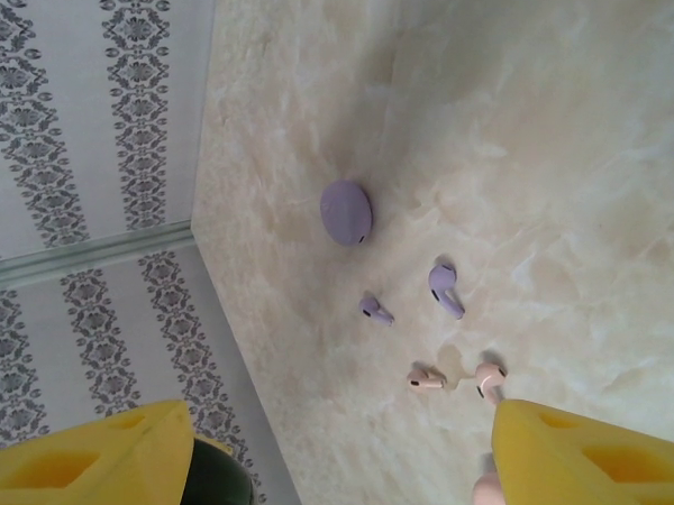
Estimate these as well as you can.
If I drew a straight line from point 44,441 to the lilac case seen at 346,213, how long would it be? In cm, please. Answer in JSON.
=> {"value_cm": 25.2}
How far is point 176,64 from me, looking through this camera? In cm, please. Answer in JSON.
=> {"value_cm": 55.4}
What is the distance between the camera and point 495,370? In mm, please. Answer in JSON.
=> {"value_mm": 244}
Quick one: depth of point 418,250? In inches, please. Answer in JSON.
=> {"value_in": 11.2}
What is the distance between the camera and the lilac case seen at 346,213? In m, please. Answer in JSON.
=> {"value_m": 0.311}
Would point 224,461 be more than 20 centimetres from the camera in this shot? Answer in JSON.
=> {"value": false}
